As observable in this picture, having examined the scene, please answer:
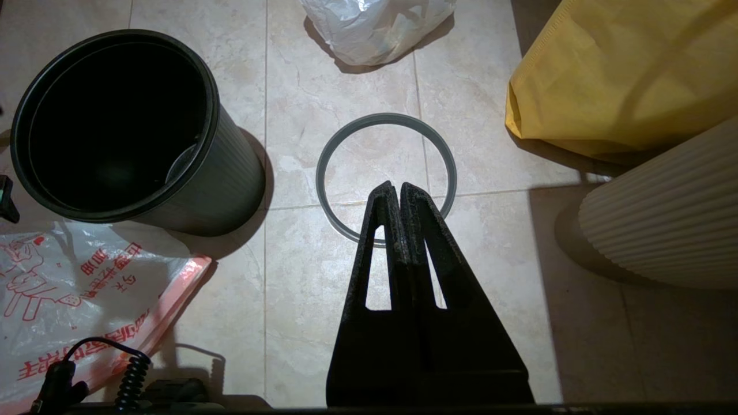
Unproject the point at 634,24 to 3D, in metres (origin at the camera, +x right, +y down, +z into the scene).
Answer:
(0.309, -0.214, 0.428)

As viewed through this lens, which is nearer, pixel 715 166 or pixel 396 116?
pixel 715 166

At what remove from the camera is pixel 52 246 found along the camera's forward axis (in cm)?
60.1

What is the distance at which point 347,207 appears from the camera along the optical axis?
686 millimetres

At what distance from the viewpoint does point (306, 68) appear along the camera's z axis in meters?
0.75

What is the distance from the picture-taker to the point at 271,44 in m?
0.77

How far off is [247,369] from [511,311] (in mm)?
458

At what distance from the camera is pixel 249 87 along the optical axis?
752 mm

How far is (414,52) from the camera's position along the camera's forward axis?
0.75 m

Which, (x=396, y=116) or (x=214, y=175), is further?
(x=396, y=116)

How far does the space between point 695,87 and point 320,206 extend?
21.80 inches

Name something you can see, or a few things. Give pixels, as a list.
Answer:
- ring (330, 149)

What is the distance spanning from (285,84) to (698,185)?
2.187ft

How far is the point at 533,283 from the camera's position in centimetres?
63.7

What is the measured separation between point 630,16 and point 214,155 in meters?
0.53

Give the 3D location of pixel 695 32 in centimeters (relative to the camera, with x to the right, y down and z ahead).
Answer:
(34.0, -18.3, 38.4)

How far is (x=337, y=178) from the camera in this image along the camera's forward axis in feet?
2.30

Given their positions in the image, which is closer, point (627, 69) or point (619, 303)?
point (627, 69)
